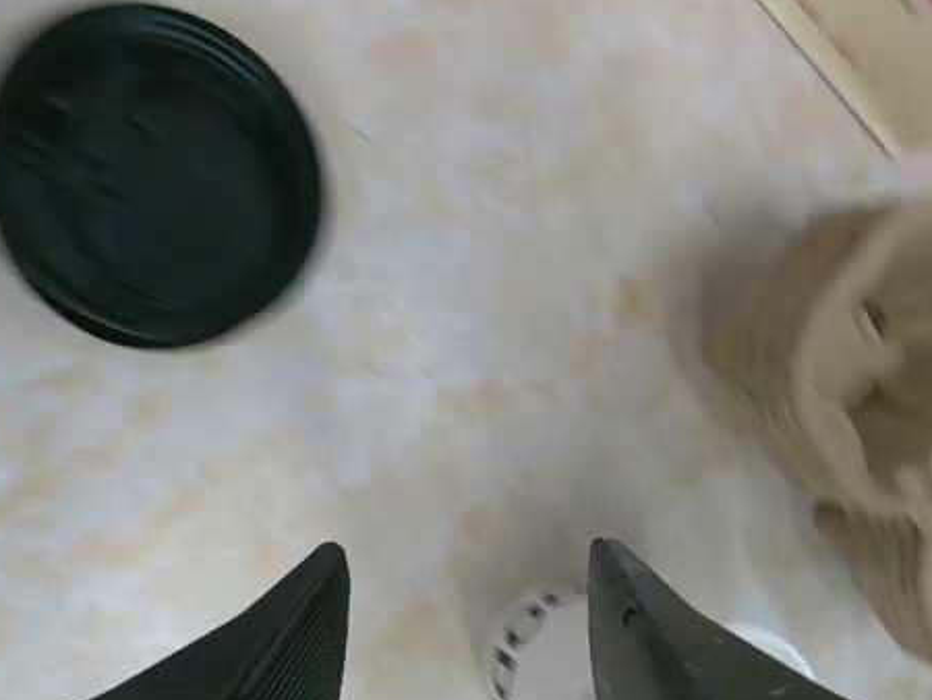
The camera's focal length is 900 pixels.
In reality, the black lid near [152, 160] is 9.2 cm wide.
